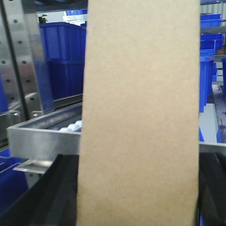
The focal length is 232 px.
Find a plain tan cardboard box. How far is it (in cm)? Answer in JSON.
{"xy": [140, 94], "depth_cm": 9.4}
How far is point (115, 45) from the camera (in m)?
0.095
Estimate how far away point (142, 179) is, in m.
0.093
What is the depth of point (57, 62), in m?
0.917
